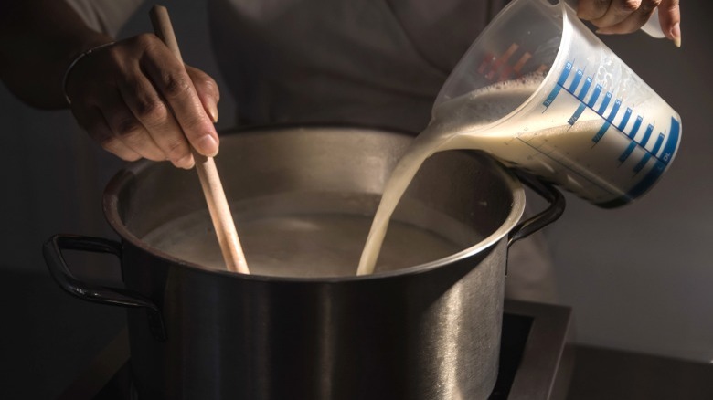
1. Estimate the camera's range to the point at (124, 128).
101.3 centimeters
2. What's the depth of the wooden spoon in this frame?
101.7 centimeters
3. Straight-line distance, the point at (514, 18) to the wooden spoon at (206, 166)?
26.6 centimeters
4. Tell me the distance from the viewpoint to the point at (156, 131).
100.5 centimeters
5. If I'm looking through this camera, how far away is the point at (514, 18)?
106.0 centimeters
